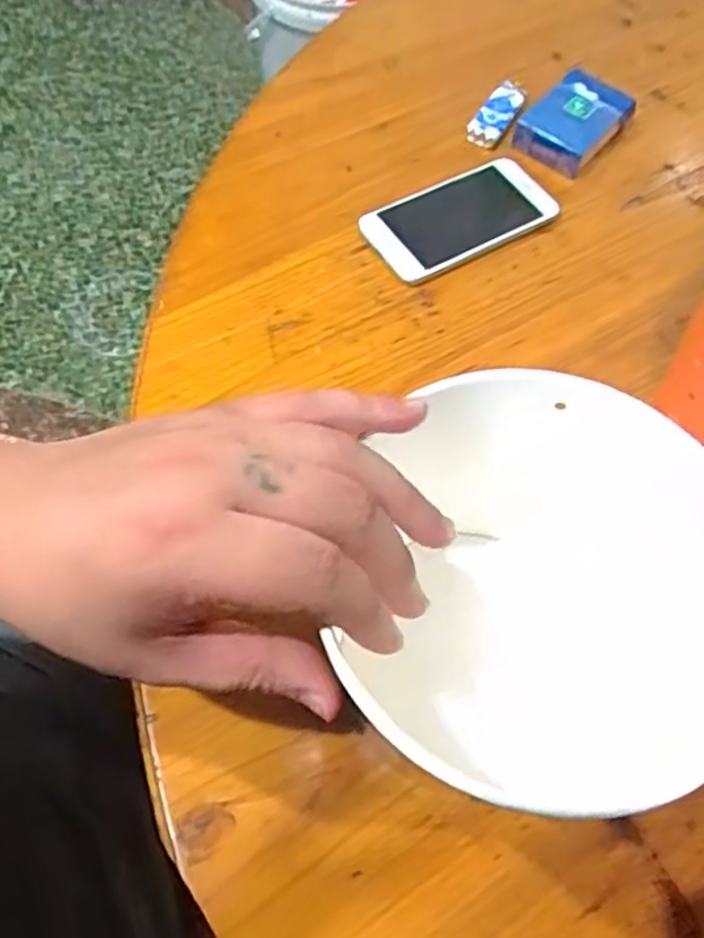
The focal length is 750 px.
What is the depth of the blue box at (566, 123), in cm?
56.3
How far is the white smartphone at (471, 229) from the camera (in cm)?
51.5
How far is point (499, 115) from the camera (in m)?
0.564
